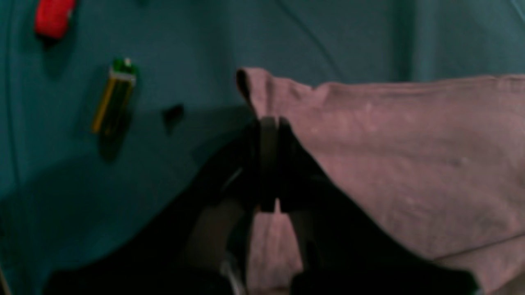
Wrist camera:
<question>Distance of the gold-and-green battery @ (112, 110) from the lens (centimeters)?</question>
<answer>15.0 centimeters</answer>
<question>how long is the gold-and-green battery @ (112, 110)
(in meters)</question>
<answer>0.055 meters</answer>
